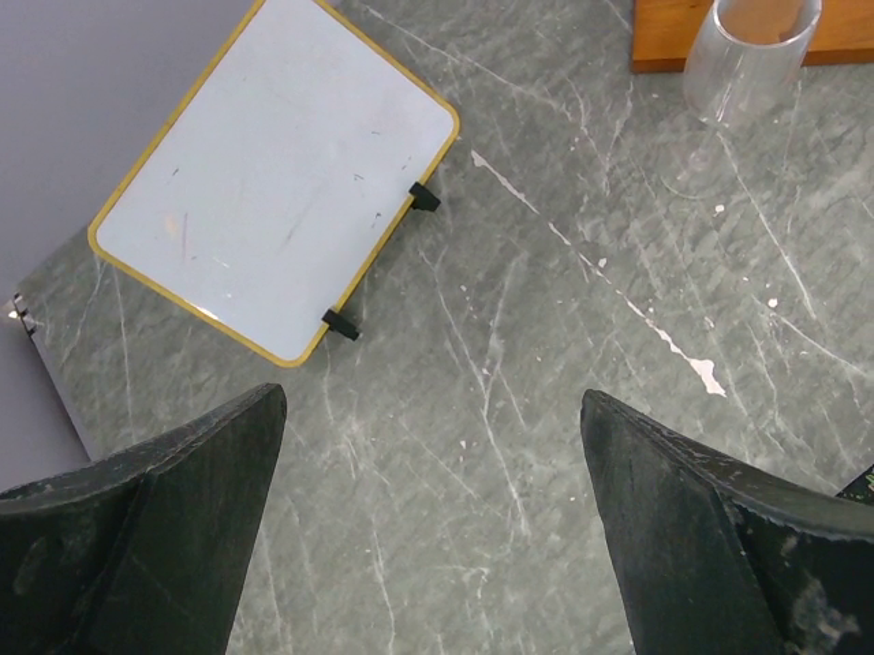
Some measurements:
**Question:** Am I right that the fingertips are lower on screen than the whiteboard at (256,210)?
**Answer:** Yes.

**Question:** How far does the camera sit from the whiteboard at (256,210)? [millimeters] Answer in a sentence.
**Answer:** Along the camera's viewing axis, the whiteboard is 477 mm out.

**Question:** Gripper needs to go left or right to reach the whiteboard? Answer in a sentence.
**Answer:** To center on the whiteboard, the arm must translate left.

